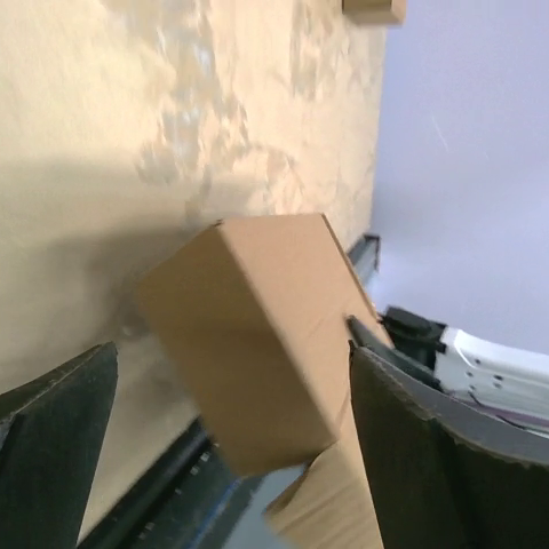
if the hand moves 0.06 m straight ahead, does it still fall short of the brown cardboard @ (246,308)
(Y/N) N.
